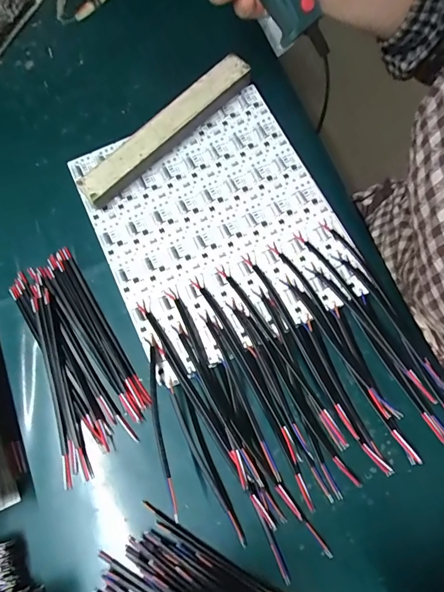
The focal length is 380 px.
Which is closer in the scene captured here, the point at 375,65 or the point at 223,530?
the point at 223,530

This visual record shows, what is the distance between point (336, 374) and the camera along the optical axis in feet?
1.100

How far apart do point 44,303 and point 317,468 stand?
284mm

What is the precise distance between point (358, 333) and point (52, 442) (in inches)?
11.57

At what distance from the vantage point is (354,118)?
2.267 feet

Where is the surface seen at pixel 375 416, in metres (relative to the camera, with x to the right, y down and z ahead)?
(0.130, 0.103, 0.325)

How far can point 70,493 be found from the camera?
0.308m

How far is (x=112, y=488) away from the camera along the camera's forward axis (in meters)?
0.306

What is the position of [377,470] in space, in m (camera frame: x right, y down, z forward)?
(0.127, 0.144, 0.311)

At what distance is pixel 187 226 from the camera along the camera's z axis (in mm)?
353

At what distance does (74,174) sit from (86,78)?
0.137 meters

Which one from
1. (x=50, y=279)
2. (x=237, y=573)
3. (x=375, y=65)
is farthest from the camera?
(x=375, y=65)

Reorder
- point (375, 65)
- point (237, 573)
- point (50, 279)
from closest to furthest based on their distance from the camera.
point (237, 573) < point (50, 279) < point (375, 65)

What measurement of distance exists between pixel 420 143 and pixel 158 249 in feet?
0.724

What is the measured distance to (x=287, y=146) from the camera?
375mm

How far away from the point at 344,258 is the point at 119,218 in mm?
209

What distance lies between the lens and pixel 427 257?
0.283 metres

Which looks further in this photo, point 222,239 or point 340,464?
point 222,239

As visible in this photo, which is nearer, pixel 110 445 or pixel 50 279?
pixel 110 445

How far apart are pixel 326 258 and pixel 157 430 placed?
0.675ft

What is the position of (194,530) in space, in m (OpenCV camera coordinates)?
(-0.022, 0.193, 0.297)

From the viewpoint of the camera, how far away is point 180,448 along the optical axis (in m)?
0.319

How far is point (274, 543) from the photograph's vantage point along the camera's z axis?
0.970ft
